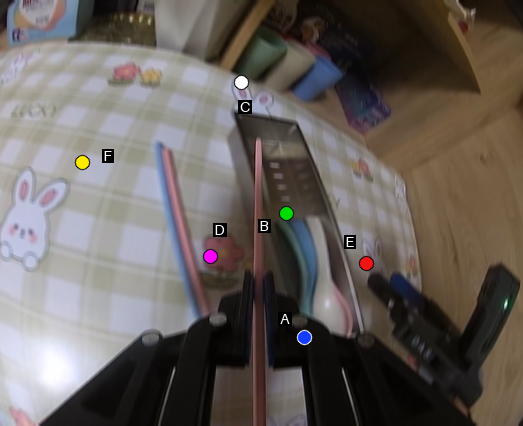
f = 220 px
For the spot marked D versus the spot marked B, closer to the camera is the spot marked D.
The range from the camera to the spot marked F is 16.0 cm.
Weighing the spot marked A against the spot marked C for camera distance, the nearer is the spot marked A.
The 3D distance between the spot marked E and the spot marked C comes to 34.6 cm.
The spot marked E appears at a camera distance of 31.6 cm.
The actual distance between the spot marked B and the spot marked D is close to 11.0 cm.
